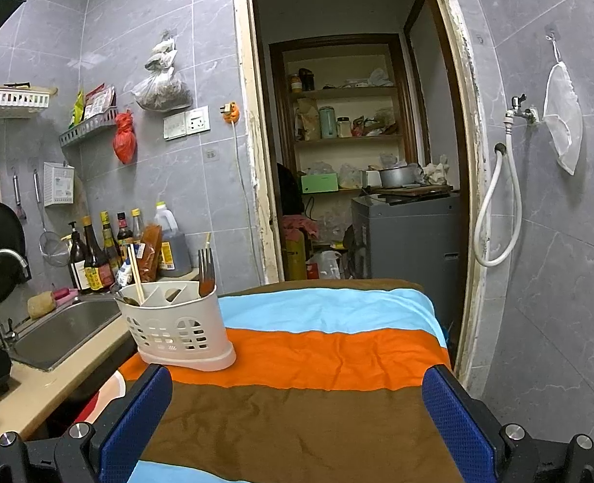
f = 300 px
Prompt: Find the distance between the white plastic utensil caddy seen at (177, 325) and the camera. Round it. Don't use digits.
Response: Forty centimetres.

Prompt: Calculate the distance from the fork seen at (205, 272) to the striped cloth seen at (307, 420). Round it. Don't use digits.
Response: Twenty-three centimetres.

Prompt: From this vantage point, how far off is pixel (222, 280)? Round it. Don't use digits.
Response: One hundred two centimetres.

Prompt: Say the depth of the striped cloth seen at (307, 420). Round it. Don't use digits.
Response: Thirty centimetres.

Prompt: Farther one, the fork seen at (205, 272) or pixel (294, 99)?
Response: Pixel (294, 99).

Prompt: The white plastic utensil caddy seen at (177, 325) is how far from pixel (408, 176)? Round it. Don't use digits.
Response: One hundred forty-five centimetres.

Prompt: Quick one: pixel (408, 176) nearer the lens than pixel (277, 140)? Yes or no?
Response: Yes.

